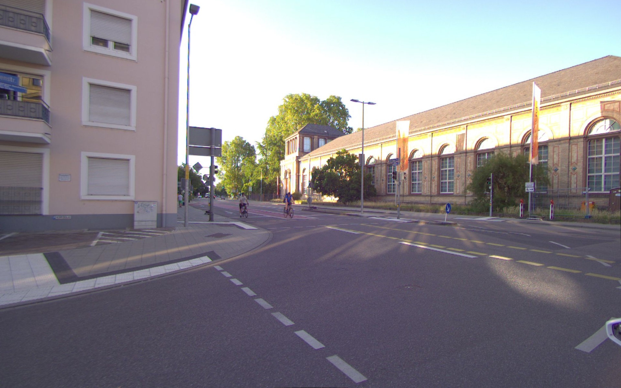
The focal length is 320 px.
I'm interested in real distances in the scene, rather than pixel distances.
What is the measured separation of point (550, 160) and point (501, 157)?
5437 millimetres

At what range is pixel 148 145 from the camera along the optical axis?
12.9 meters

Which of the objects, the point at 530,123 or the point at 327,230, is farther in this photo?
the point at 530,123

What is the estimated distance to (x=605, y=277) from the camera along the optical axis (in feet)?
19.8

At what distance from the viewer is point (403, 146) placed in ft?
123

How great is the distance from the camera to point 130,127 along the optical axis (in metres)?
12.6

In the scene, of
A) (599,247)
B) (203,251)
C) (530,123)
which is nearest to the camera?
(203,251)

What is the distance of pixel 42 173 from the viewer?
1127cm

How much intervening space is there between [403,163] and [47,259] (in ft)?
116

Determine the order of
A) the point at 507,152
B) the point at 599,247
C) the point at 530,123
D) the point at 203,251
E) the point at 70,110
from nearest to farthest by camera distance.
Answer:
the point at 203,251 < the point at 599,247 < the point at 70,110 < the point at 530,123 < the point at 507,152

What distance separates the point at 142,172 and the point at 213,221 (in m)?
4.58

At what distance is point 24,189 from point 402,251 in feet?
42.2

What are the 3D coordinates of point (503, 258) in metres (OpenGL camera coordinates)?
(4.69, -1.47, -7.85)

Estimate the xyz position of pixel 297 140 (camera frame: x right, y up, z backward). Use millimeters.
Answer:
(-3741, 13033, -76856)

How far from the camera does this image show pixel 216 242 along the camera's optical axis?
9880 millimetres

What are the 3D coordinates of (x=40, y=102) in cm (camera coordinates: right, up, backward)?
(-959, 320, -1123)

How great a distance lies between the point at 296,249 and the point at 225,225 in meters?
6.33

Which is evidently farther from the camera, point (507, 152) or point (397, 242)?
point (507, 152)

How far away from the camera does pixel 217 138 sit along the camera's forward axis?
1832 cm

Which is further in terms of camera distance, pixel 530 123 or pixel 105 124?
pixel 530 123

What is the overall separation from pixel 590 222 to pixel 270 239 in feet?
65.9

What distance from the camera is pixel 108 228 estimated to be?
11691 mm

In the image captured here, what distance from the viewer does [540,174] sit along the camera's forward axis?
25.7 meters
